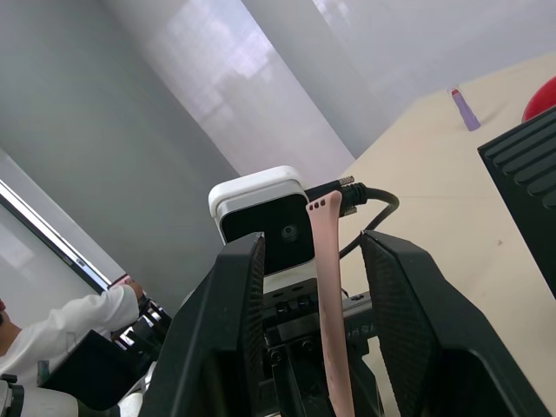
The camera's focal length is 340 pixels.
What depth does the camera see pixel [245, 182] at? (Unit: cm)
15.8 cm.

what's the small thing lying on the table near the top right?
a purple tube-like object with a red tip

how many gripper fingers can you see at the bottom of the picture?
there are two gripper fingers.

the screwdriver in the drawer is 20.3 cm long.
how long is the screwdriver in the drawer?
the screwdriver is 20.3 cm long.

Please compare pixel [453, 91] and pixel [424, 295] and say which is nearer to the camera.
Pixel [424, 295].

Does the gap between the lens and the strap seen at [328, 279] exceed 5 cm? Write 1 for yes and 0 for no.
1

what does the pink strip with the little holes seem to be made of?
soft rubber or silicone

